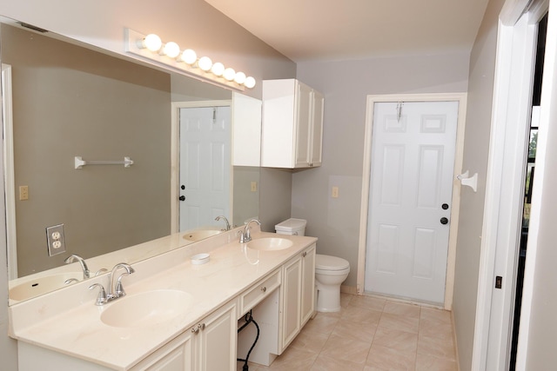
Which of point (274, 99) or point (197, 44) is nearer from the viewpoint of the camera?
point (197, 44)

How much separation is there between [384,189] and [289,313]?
175 centimetres

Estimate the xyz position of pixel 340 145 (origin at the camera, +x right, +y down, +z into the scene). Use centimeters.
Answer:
(65, -42, 390)

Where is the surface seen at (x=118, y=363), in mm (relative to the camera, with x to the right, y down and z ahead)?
(-516, 577, 1214)

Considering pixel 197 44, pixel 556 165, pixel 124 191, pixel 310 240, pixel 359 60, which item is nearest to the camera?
pixel 556 165

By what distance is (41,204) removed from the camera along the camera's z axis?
153 cm

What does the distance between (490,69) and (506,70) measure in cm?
38

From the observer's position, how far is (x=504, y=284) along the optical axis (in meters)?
1.60

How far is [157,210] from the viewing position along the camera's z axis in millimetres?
2162

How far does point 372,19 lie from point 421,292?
2635mm

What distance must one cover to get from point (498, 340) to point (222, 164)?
193 centimetres

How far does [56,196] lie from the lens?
159cm

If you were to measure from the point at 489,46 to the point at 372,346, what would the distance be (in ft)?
7.35

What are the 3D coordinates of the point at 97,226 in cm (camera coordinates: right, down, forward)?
(-86, 19, 179)

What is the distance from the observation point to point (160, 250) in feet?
7.07

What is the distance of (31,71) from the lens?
147 cm

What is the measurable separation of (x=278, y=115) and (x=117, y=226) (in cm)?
174

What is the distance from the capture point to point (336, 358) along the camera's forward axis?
274 cm

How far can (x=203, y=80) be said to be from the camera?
243 centimetres

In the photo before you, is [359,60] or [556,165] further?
[359,60]

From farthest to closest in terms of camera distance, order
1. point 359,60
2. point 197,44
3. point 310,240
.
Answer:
1. point 359,60
2. point 310,240
3. point 197,44

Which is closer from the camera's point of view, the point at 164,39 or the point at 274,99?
the point at 164,39

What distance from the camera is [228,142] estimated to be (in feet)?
9.09
